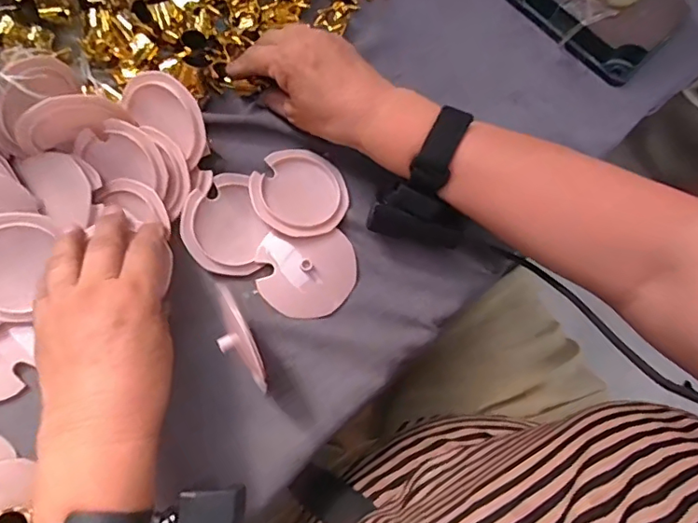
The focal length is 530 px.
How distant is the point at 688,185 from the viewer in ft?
3.55

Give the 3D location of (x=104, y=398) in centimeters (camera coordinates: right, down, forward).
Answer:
(-12.9, 7.1, 28.6)

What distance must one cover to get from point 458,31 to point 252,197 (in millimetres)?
240

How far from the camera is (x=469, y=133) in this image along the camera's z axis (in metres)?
0.35

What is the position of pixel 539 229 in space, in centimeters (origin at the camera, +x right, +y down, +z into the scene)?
(12.4, -2.2, 34.0)

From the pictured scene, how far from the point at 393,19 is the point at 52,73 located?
0.29m

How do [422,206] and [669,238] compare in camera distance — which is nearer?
[669,238]

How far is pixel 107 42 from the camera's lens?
0.41m

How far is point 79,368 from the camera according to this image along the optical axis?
11.40 inches

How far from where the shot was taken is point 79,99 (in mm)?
362

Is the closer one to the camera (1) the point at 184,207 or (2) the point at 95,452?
(2) the point at 95,452

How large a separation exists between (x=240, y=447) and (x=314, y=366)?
7.4cm

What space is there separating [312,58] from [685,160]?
0.98m

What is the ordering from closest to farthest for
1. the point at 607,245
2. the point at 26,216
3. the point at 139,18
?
the point at 607,245
the point at 26,216
the point at 139,18

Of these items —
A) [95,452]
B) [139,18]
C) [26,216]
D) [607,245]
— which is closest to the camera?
[95,452]

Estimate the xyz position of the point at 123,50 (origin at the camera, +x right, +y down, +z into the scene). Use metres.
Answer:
(-0.179, -0.169, 0.408)

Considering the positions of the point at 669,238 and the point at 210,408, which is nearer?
the point at 669,238

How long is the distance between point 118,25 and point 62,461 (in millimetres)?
315

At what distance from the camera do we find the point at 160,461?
1.213 ft

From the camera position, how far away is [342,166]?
1.373ft

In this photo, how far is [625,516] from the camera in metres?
0.25

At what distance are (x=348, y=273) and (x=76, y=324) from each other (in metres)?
0.18

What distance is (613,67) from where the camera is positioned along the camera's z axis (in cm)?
44.6
